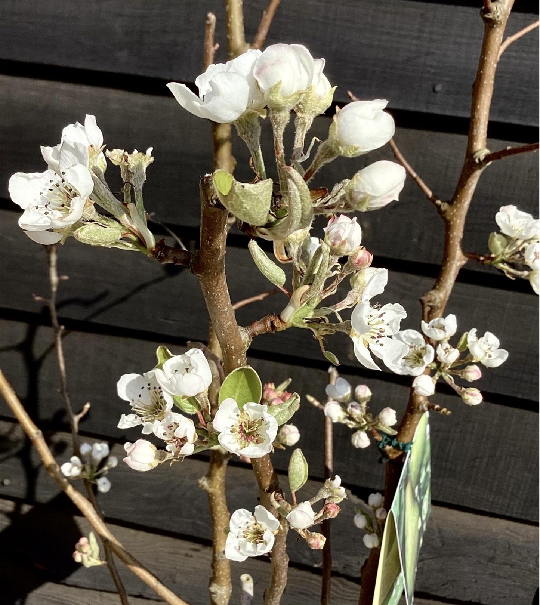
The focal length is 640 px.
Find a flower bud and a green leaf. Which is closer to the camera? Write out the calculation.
Flower bud: pixel (361, 127), depth ≈ 26.0 cm
Green leaf: pixel (244, 197), depth ≈ 23.2 cm
Compare the depths: 23.2 < 26.0
Closer: green leaf
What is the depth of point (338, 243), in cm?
30.7
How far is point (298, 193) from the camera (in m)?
0.239
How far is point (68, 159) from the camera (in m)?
0.278
